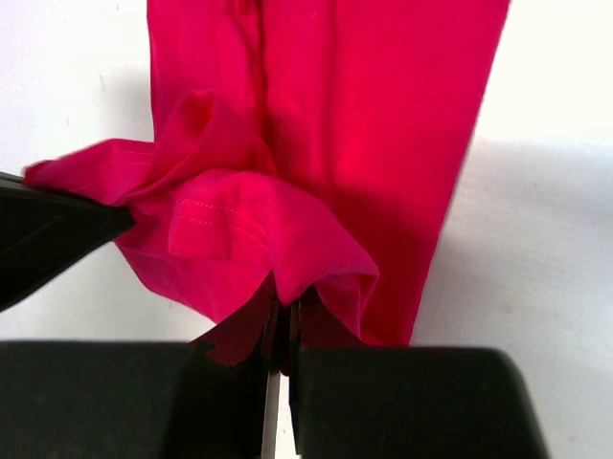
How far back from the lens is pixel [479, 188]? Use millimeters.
around 190 millimeters

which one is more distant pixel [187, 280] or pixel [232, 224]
pixel [187, 280]

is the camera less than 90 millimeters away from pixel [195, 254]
no

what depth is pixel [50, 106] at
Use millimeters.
around 345 millimeters

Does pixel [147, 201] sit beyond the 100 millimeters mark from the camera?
yes

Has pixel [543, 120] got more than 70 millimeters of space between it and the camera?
yes

